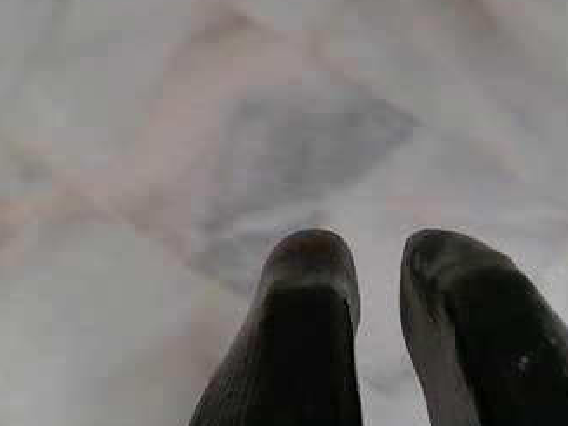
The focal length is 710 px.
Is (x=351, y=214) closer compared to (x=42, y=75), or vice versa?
(x=351, y=214)

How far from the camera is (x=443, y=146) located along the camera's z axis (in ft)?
2.270

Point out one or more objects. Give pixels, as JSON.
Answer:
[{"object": "marble floor", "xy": [530, 19]}]

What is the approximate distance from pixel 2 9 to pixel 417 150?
505 mm

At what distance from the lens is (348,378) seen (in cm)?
6.7

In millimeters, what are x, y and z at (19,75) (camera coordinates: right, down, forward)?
(-297, -155, 798)

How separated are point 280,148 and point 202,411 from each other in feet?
2.137

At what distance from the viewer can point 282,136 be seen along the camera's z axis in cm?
72.0

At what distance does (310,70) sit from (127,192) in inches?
9.01

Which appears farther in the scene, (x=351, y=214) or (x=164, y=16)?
(x=164, y=16)

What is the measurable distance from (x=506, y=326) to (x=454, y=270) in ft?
0.039

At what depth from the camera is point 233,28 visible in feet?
2.527

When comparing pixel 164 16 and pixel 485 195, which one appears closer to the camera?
pixel 485 195

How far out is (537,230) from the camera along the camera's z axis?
0.661 m

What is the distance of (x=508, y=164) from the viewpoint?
0.683 m

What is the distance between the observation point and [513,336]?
6.6 cm

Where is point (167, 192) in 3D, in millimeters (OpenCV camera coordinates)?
(-119, -21, 725)

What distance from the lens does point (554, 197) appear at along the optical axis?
2.202 ft
